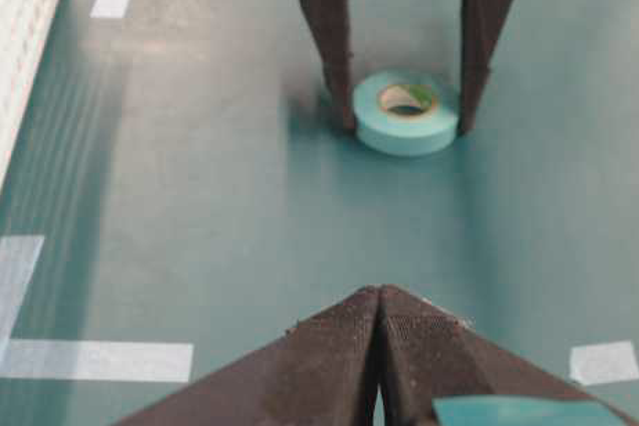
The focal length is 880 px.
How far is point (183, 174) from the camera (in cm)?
39.0
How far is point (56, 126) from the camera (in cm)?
40.8
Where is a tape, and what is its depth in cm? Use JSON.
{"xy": [407, 109], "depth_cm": 42.7}
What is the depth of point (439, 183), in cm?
39.3
